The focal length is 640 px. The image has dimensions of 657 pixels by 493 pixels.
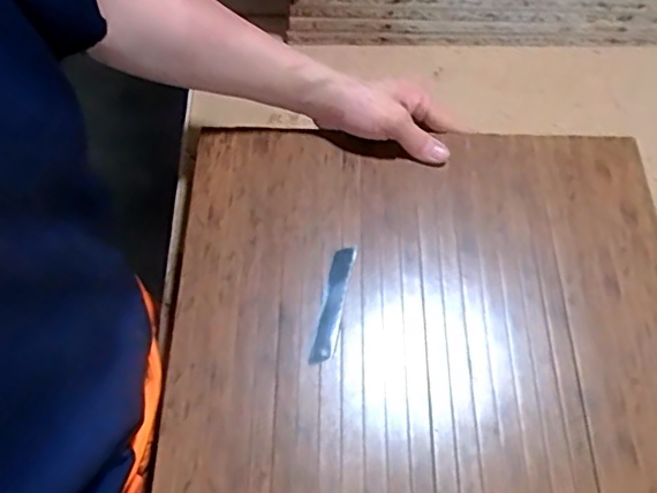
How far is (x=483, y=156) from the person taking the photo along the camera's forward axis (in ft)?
1.835

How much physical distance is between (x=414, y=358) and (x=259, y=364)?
113mm

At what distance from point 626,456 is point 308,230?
282 mm

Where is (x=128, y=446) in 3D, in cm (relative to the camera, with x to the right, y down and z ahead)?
(-13.1, 13.1, 42.1)

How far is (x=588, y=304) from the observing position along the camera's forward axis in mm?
497

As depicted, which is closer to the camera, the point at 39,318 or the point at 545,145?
the point at 39,318

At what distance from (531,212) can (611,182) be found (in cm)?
8.3

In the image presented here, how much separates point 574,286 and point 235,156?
29.7 cm

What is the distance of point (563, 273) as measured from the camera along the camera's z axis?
506mm

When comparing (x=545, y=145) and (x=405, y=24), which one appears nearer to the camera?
(x=545, y=145)

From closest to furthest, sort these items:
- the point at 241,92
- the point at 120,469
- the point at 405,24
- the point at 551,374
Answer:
the point at 120,469
the point at 551,374
the point at 241,92
the point at 405,24

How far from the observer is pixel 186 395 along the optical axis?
45.6cm

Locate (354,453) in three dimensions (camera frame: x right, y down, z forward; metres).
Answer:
(0.018, 0.141, 0.439)

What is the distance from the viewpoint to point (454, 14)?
663 millimetres

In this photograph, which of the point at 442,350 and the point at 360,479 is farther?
the point at 442,350

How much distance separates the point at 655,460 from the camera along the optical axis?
443mm

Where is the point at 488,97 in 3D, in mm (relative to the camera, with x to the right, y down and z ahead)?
(165, -154, 664)

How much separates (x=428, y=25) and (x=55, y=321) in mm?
482

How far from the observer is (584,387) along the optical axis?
46.5cm

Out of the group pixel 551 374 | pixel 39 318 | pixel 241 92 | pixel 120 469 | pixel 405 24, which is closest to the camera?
pixel 39 318

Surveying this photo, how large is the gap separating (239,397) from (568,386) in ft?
0.778

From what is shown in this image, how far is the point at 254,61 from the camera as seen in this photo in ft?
1.655

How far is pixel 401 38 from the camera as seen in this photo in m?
0.686
